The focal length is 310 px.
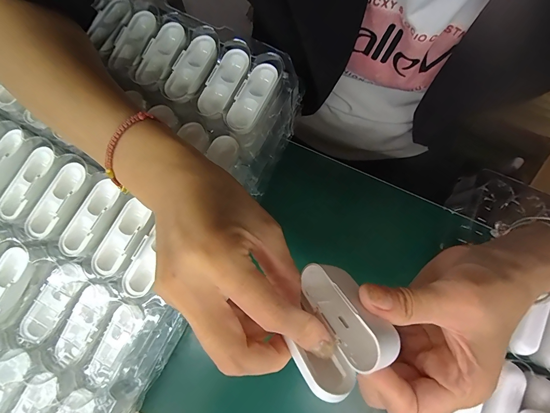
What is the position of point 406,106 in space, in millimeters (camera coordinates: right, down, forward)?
(161, -123, 378)

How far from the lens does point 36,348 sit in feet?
0.784

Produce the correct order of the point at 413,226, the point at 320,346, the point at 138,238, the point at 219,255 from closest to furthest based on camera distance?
the point at 219,255, the point at 320,346, the point at 138,238, the point at 413,226

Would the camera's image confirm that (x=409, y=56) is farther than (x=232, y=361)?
Yes

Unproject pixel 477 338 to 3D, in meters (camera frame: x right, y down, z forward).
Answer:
(0.108, 0.070, 0.165)

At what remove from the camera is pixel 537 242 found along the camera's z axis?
0.210 meters

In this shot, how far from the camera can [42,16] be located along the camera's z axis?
0.211m

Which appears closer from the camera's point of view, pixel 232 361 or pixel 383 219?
pixel 232 361

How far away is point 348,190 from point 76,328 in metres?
0.286

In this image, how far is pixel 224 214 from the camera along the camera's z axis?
0.504ft

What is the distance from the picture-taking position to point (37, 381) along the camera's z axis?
23.6 centimetres

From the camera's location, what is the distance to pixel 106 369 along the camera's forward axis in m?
0.234

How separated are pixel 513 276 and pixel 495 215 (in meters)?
0.167

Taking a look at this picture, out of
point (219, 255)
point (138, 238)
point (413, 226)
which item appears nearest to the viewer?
point (219, 255)

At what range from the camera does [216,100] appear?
0.274 metres

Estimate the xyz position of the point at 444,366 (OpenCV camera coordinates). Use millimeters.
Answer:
(94, 88, 170)

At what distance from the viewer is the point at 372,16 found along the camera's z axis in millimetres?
247

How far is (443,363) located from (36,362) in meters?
0.287

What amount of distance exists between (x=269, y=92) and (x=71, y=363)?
267 mm

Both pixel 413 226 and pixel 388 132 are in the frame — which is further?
pixel 388 132

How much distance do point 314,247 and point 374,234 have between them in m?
0.067

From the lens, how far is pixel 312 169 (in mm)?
350
